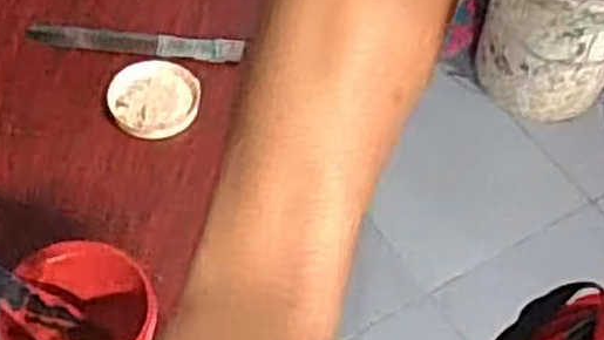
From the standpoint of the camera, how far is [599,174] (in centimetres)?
180.3

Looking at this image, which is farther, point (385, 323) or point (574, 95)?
point (574, 95)

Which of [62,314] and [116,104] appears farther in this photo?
[116,104]

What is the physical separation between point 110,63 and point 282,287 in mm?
778

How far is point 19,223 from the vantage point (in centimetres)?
96.2

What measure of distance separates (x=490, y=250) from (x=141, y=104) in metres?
0.935

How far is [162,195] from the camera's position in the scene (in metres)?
0.986

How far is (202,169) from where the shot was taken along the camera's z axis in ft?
3.237

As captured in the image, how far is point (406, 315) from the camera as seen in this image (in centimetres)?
166.3

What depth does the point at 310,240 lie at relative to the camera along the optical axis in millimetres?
325

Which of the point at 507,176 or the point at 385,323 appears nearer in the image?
the point at 385,323

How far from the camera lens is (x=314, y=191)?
0.328m

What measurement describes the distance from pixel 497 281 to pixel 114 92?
942mm

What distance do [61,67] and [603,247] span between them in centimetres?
111.9

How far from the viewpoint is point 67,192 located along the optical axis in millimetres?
970

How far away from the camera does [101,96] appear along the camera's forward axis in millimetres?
1022

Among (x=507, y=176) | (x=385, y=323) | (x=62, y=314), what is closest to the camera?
(x=62, y=314)

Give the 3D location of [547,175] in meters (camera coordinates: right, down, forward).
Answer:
(0.480, 0.011, 1.812)

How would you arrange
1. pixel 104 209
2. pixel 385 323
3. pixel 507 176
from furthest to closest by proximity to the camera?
pixel 507 176
pixel 385 323
pixel 104 209

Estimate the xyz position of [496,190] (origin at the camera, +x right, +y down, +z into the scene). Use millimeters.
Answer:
(381, 41, 1805)

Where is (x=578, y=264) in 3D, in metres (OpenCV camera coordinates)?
(0.514, 0.177, 1.717)

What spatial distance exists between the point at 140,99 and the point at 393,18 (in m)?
0.685

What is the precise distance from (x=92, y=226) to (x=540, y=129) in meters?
1.151
